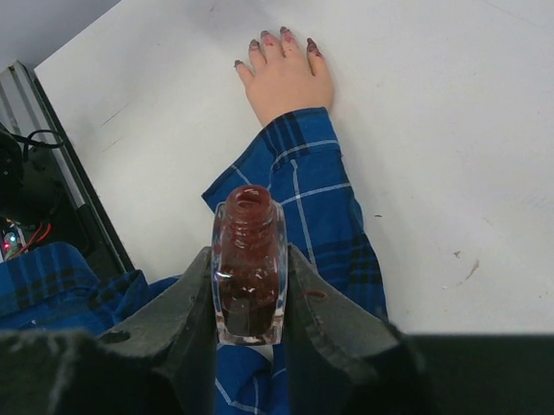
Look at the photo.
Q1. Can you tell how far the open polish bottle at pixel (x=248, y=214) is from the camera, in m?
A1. 0.118 metres

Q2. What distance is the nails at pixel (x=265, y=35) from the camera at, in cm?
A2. 46.7 centimetres

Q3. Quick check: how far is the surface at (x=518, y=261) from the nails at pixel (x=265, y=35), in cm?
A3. 34.0 centimetres

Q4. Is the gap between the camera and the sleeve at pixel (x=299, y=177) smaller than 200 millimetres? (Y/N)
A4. N

